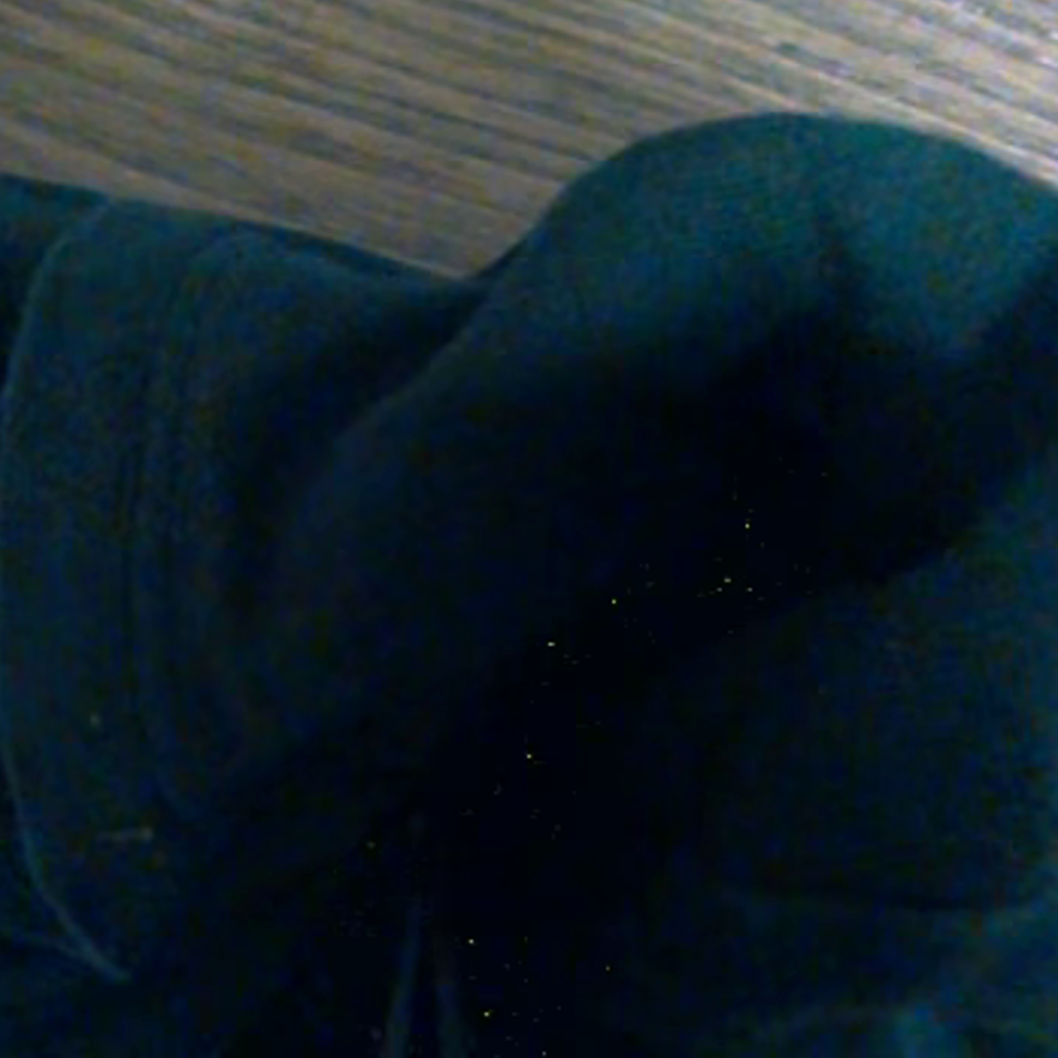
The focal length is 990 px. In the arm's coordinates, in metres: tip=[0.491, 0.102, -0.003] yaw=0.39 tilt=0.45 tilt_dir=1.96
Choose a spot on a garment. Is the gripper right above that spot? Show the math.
Garment: pixel (183, 622)
Spot straight below the gripper: (419, 868)
Gap right in the image ≈ -0.022 m
Gap up in the image ≈ 0.024 m
Image right, in the arm's axes = (cos(yaw), sin(yaw)) = (cos(0.39), sin(0.39)) = (0.925, 0.380)
Image up, in the arm's axes = (-sin(yaw), cos(yaw)) = (-0.380, 0.925)
Move = gap right · image right + gap up · image up = -0.022 · (0.925, 0.380) + 0.024 · (-0.380, 0.925) = (-0.029, 0.014) m
Goal = tip + move = (0.491, 0.102) + (-0.029, 0.014) = (0.462, 0.116) m
Length of the move = √((-0.029)² + 0.014²) = 0.032 m
Lined up (within 0.02 m)? 0.032 ≥ 0.02, so no
